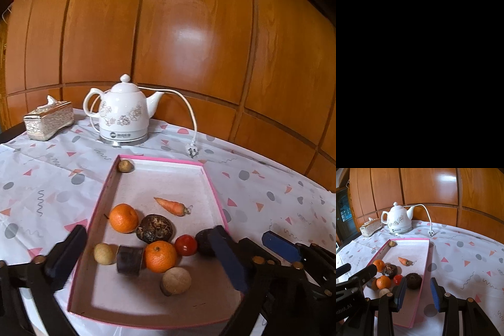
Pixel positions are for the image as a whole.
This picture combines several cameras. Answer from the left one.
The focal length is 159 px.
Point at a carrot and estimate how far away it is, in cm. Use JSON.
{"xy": [171, 206], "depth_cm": 24.8}
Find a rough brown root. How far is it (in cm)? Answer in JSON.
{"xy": [156, 229], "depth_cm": 19.9}
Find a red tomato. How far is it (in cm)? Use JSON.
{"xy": [185, 245], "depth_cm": 18.5}
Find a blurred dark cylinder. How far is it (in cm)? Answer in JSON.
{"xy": [130, 260], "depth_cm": 15.3}
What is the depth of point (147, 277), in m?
0.17
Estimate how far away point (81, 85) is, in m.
0.56
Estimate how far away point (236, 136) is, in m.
0.47
